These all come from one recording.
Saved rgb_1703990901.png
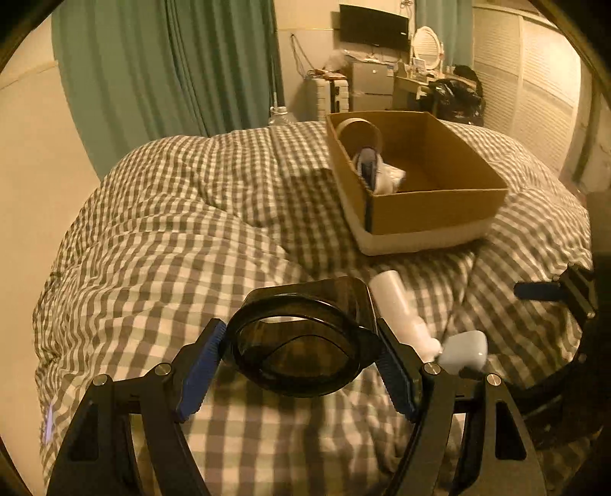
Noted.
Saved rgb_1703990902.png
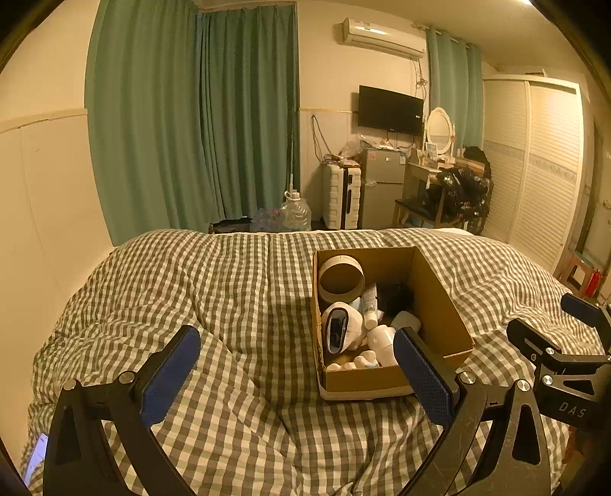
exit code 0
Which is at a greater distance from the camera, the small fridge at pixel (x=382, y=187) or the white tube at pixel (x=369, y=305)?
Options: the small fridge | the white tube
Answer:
the small fridge
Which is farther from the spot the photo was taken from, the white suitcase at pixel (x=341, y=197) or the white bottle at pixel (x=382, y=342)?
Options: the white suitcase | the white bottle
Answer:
the white suitcase
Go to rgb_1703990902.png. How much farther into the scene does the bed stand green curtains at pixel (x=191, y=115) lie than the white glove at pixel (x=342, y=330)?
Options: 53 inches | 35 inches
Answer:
53 inches
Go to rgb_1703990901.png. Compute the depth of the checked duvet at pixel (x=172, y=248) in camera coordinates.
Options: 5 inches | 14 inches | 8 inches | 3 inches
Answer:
8 inches
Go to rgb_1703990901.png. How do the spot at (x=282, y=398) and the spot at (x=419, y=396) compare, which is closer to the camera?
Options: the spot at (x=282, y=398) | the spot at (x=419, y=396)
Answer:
the spot at (x=419, y=396)
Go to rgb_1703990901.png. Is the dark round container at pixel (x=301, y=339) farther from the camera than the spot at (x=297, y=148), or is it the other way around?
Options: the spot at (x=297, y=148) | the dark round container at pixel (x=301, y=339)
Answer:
the spot at (x=297, y=148)
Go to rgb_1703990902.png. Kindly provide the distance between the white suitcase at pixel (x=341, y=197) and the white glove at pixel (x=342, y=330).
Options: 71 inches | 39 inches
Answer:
71 inches
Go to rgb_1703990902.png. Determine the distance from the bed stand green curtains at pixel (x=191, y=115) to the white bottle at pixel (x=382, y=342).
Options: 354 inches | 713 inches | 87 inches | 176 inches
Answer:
87 inches
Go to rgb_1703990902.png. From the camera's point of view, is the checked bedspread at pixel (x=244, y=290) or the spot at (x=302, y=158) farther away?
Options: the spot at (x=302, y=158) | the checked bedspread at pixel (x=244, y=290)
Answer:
the spot at (x=302, y=158)
